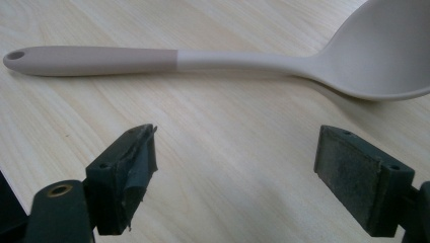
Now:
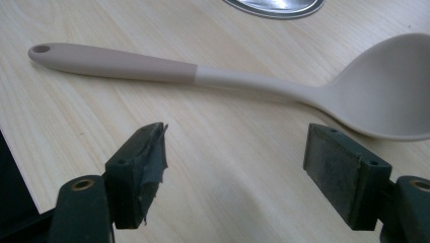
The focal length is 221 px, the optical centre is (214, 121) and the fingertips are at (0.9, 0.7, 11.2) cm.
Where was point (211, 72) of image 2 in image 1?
[193, 55]
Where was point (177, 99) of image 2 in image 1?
[163, 89]
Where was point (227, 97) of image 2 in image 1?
[214, 80]
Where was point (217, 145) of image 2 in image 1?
[208, 129]
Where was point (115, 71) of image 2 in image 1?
[94, 68]
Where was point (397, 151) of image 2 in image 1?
[400, 112]
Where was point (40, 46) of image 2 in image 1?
[14, 52]
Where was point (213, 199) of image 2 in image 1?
[209, 185]
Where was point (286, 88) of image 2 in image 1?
[275, 62]
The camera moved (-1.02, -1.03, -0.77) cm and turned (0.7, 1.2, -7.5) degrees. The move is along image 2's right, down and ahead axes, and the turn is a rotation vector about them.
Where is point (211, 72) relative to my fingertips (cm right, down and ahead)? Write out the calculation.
In image 1: (193, 55)
Lens distortion: small
With the camera's turn undone = (193, 55) rotated by (-0.7, -1.2, 7.5) degrees = (197, 55)
Parallax in y = 55 - 72 = -17 px
Pixels from centre = 55 - 121 = -66 px
Depth = (focal length * move down - pixels from centre * move ahead) / parallax = (221 * (-1.03) - (-66) * (-0.77)) / (-17) = (-227.63 - 50.82) / (-17) = -278.45 / (-17) = 16.4 cm
Right of the camera = (x - centre x) * depth / focal length = (211 - 214) * 16.4 / 221 = -0.2 cm
Down from the camera = (y - centre y) * depth / focal length = (72 - 121) * 16.4 / 221 = -3.6 cm
From the fingertips = (right, down, depth) - fingertips = (-0.2, -3.6, 16.4) - (0.9, 0.7, 11.2) = (-1.1, -4.3, 5.2) cm
Between the fingers? no
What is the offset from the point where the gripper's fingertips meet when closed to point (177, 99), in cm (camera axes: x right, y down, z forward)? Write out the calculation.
In image 1: (163, 89)
Lens distortion: small, but the point shifts too little to triangulate reliably
Depth: about 17.3 cm
Right of the camera = (x - centre x) * depth / focal length = (177 - 214) * 17.3 / 221 = -2.9 cm
Down from the camera = (y - centre y) * depth / focal length = (99 - 121) * 17.3 / 221 = -1.7 cm
From the fingertips = (right, down, depth) - fingertips = (-2.9, -1.7, 17.3) - (0.9, 0.7, 11.2) = (-3.8, -2.4, 6.1) cm
Between the fingers? no
